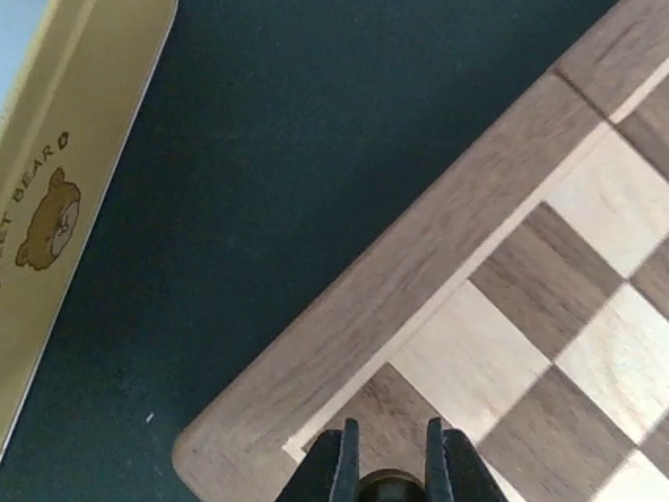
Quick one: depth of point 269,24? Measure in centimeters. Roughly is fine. Approx. 19 centimetres.
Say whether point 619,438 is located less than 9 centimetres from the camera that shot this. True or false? False.
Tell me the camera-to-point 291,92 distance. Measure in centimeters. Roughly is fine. Approx. 19 centimetres.
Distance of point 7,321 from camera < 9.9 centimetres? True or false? False.
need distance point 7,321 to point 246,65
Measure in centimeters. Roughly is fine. Approx. 10 centimetres.
